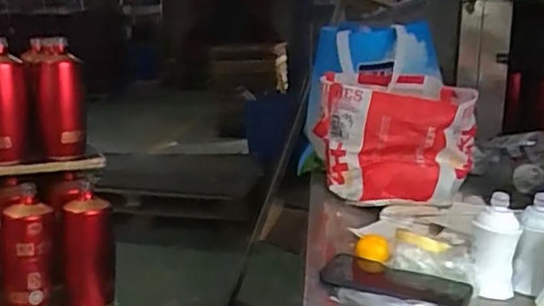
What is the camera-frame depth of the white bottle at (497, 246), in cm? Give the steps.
Edge pixels: (497, 191), (497, 300)
Real span parallel to the image plane ≈ 12.9 cm
Span in the image = 300 - 191 = 109 px
Focal length ≈ 600 px
Depth = focal length · real span / span in the image = 600 · 12.9 / 109 = 71.0 cm
